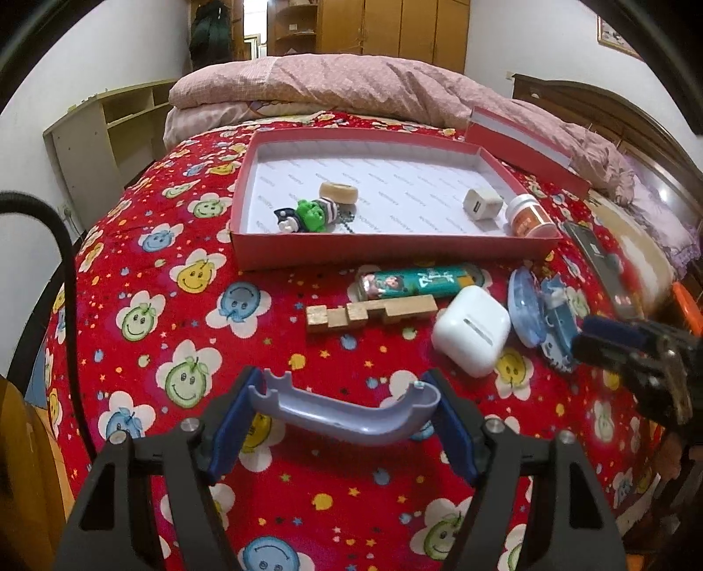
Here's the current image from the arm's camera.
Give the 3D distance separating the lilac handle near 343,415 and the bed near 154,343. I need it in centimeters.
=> 12.1 centimeters
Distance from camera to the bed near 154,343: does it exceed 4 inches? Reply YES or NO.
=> YES
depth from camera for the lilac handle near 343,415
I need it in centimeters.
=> 10.3 centimeters
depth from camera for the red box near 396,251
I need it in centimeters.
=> 17.0 centimeters
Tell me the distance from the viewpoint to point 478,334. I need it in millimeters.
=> 132 millimeters
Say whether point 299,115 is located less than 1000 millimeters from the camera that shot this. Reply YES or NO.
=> YES
